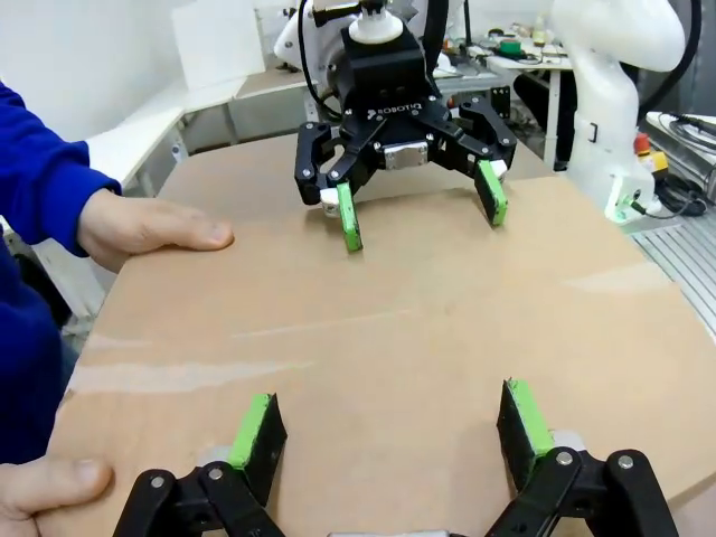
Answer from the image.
With the point at column 280, row 442 set to zero depth, the point at column 433, row 153 sits at 14 cm.
The camera depth at the point at column 301, row 246 is 27 cm.
distance from the point at column 301, row 246 to the point at column 231, row 298 is roughly 6 cm
The depth gap between the point at column 655, row 421 and the farther point at column 231, row 298 is 10 cm.
From the lens, the point at column 307, row 483 is about 14 cm away.
The camera is separated from the point at column 656, row 248 by 45 cm.
